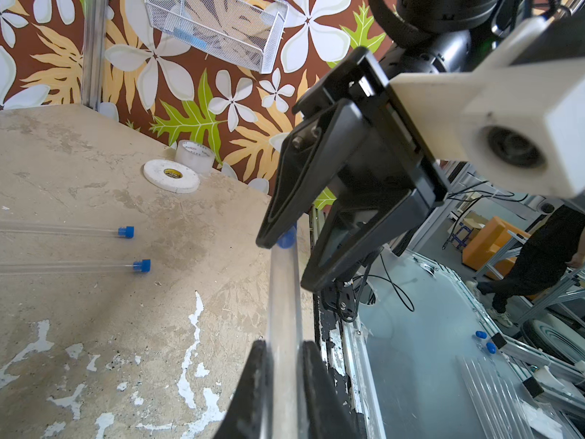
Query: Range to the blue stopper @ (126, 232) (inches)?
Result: 14.6 inches
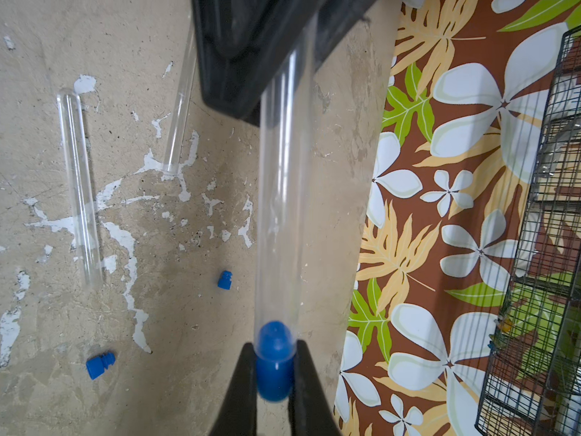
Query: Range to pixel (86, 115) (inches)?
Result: 7.2 inches
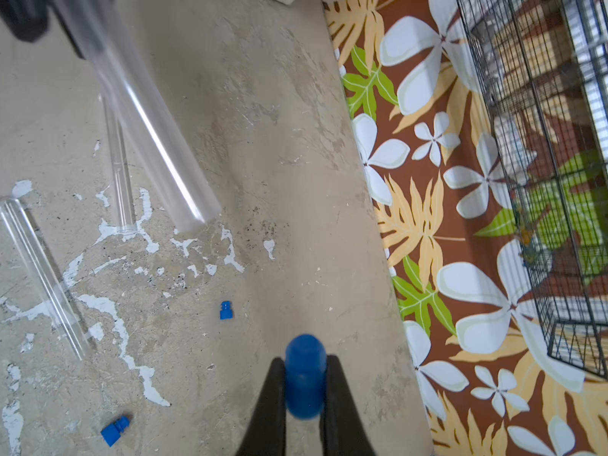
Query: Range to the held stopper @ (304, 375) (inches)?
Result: 3.2 inches
